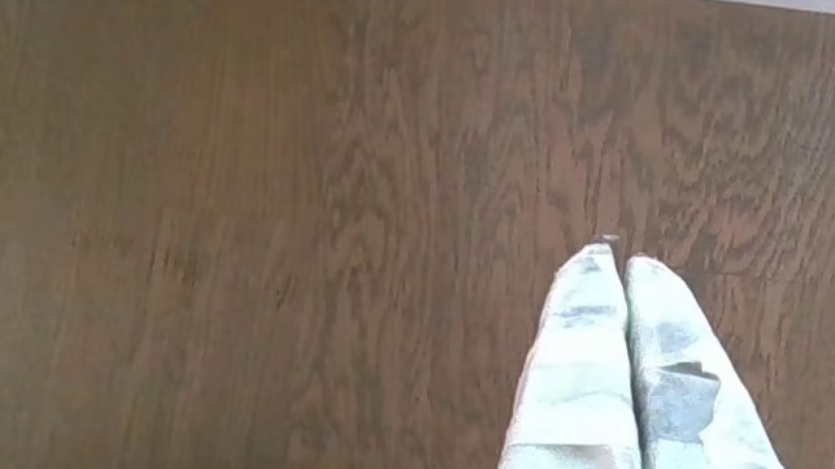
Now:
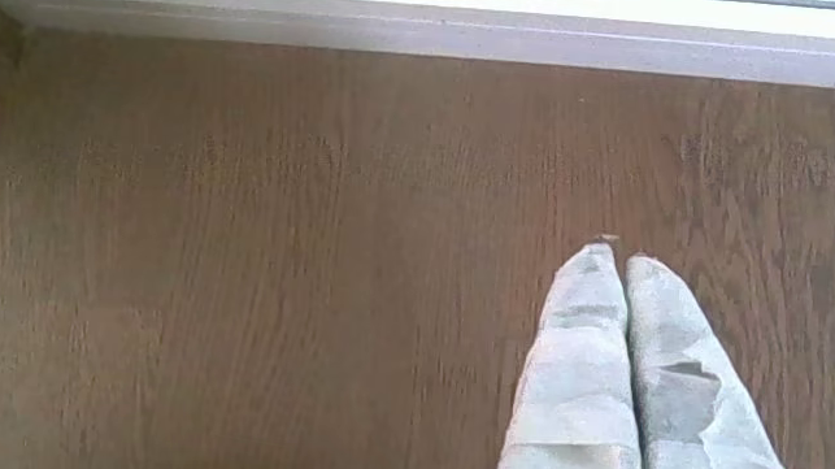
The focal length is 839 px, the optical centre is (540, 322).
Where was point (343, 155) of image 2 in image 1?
[21, 23]
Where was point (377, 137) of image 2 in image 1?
[55, 7]
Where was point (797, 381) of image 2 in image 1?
[443, 257]
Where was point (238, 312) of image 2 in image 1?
out of view
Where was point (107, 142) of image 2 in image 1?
out of view
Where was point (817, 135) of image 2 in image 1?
[482, 19]
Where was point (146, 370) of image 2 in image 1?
out of view
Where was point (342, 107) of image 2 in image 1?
out of view
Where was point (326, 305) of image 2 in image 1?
out of view
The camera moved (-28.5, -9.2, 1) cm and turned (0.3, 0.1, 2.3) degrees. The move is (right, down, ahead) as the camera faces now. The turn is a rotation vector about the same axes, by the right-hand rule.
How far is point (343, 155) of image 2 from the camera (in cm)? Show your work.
Match in image 1: (21, 23)
Lens distortion: small
With the camera's turn undone = (21, 23) rotated by (-0.3, -0.1, -2.3) degrees = (8, 49)
Parallax in x = 8 - 343 = -335 px
Pixels from centre = 8 - 540 = -532 px
Depth = (focal length * move right - pixels from centre * move ahead) / parallax = (839 * (-28.5) - (-532) * 1) / (-335) = (-23911.5 - (-532)) / (-335) = -23379.5 / (-335) = 69.8 cm
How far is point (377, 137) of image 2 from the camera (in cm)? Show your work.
Match in image 1: (55, 7)
Lens distortion: small
With the camera's turn undone = (55, 7) rotated by (-0.3, -0.1, -2.3) degrees = (42, 31)
Parallax in x = 42 - 377 = -335 px
Pixels from centre = 42 - 540 = -498 px
Depth = (focal length * move right - pixels from centre * move ahead) / parallax = (839 * (-28.5) - (-498) * 1) / (-335) = (-23911.5 - (-498)) / (-335) = -23413.5 / (-335) = 69.9 cm
